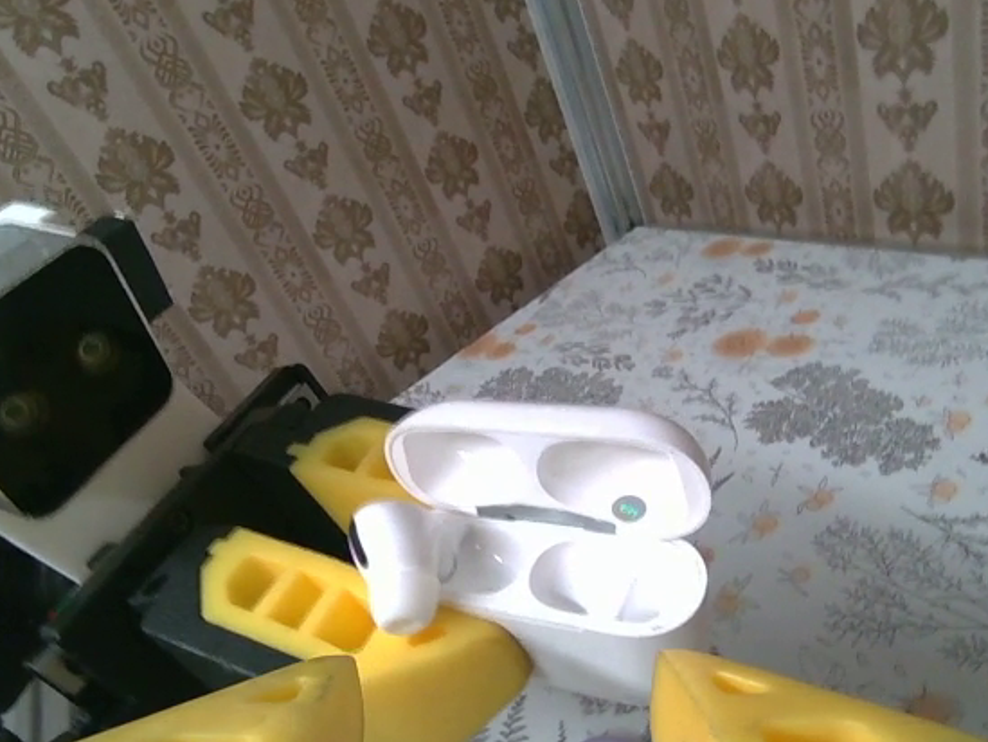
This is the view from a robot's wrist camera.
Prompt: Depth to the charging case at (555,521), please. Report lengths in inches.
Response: 4.8 in.

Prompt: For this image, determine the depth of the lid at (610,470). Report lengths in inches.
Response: 4.4 in.

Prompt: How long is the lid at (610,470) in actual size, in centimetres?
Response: 5.4 cm.

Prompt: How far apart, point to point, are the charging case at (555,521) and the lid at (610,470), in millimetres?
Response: 15 mm.

